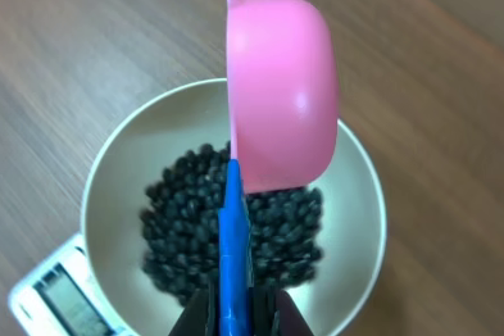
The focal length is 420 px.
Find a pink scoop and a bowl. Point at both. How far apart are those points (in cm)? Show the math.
Pink scoop: at (281, 71), depth ≈ 12.3 cm
Bowl: at (181, 121), depth ≈ 27.8 cm
Gap in the image plane ≈ 5.3 cm
Depth gap = 27.8 - 12.3 = 15.5 cm
Total distance = √(gap in the image plane² + depth gap²) = √(5.3² + 15.5²) = 16.4 cm
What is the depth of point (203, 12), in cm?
41.7
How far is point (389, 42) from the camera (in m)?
0.408
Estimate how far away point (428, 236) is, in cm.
33.2
